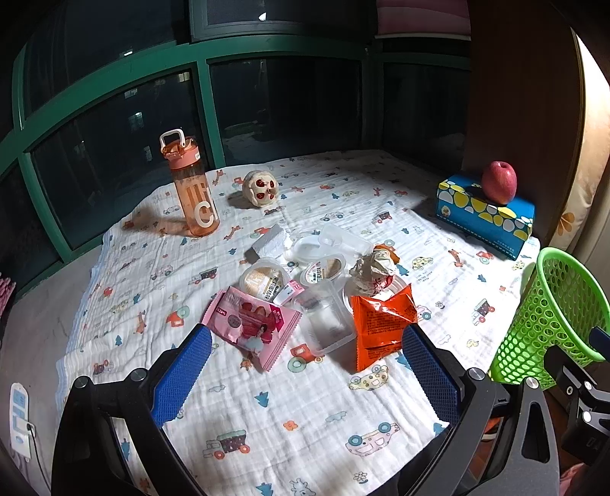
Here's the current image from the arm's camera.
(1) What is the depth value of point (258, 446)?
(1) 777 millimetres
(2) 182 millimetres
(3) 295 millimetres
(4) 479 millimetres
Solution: (2) 182 millimetres
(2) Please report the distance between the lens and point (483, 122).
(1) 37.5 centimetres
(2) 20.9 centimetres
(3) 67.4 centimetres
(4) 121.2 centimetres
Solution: (1) 37.5 centimetres
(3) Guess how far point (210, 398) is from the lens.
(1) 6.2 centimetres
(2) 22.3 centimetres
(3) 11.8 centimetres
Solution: (2) 22.3 centimetres
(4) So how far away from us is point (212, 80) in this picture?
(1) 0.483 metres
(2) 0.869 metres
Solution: (1) 0.483 metres
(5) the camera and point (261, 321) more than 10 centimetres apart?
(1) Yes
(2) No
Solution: (1) Yes
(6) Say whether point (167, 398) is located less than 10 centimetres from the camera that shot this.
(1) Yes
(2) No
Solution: (1) Yes
